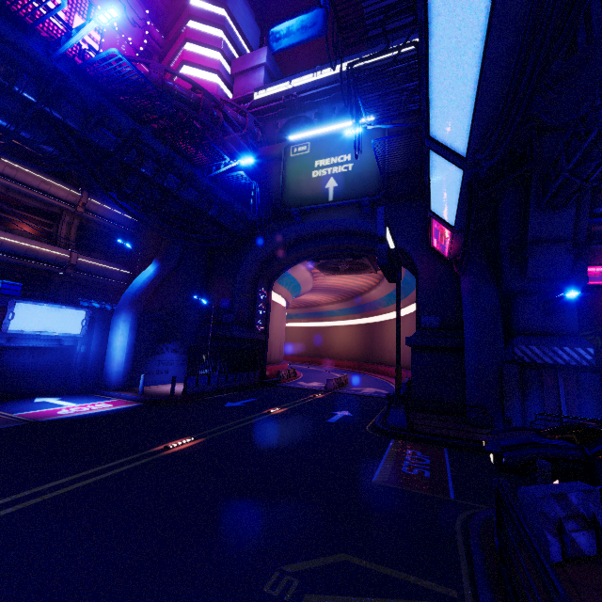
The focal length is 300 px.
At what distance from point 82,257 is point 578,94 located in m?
29.0

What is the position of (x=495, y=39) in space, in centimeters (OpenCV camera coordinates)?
(331, -444, 512)

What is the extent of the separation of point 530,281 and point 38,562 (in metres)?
18.0

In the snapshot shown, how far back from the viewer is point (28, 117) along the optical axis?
11.1 meters

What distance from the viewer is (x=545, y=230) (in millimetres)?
13391

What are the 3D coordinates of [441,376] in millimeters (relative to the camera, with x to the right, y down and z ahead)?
(7665, 4127, 16406)

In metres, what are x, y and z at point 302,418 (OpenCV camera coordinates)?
(0.06, 5.38, 13.84)

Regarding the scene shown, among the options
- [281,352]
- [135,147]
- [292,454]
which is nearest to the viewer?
[292,454]

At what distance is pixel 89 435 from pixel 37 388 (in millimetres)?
9596

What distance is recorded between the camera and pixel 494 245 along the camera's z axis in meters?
16.8

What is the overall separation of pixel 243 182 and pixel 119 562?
688 inches

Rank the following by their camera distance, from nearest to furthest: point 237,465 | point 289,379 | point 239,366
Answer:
point 237,465, point 239,366, point 289,379

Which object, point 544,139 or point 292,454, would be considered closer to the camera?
point 292,454

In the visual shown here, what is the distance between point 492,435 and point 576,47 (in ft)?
40.1

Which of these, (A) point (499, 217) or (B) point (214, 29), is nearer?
(A) point (499, 217)

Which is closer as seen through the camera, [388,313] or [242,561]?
[242,561]

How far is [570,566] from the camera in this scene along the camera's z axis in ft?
14.7

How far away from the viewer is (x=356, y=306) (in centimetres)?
4903

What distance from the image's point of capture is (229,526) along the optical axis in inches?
209

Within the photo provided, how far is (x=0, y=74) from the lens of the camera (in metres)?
9.87

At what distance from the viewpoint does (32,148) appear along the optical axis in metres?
12.1

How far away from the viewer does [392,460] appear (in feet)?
29.6

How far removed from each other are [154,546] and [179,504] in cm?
125
